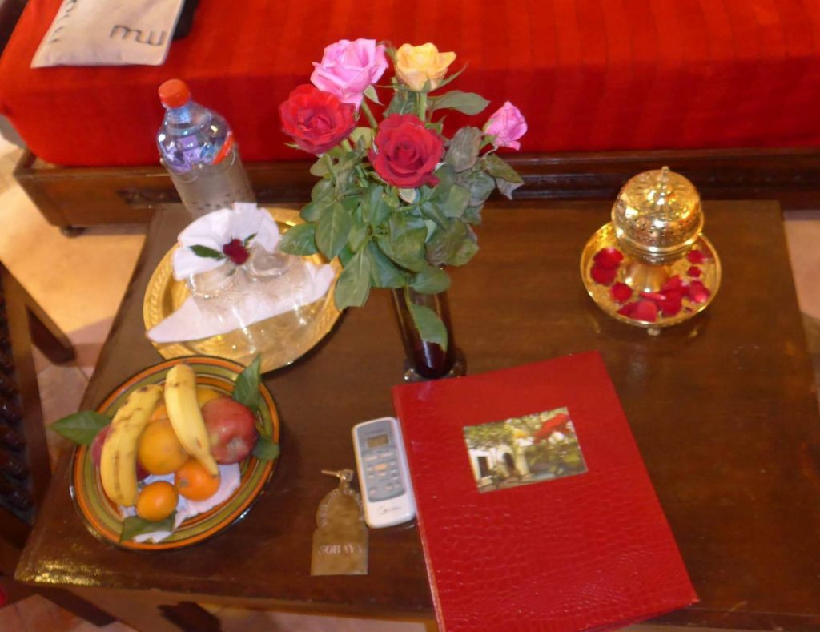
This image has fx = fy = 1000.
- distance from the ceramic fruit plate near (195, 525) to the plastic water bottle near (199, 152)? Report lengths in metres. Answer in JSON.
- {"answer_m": 0.56}
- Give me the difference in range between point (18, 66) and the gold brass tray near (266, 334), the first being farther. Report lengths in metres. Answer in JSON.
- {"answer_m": 0.43}
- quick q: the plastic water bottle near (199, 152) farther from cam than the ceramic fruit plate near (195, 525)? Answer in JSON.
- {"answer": true}
